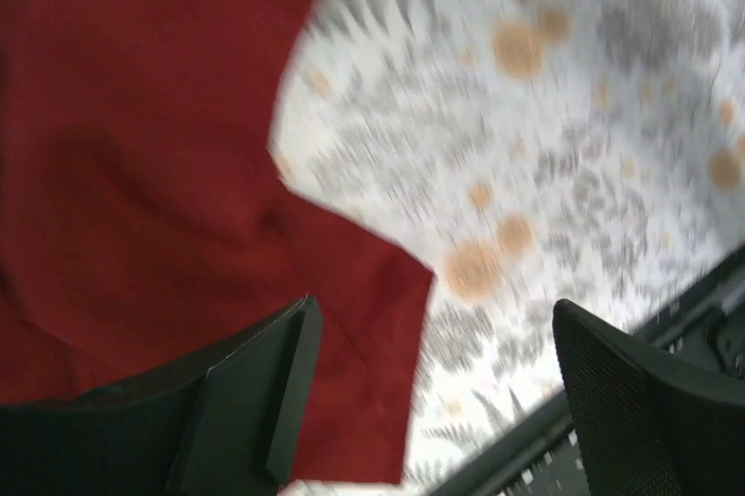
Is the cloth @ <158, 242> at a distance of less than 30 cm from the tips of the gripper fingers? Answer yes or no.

Yes

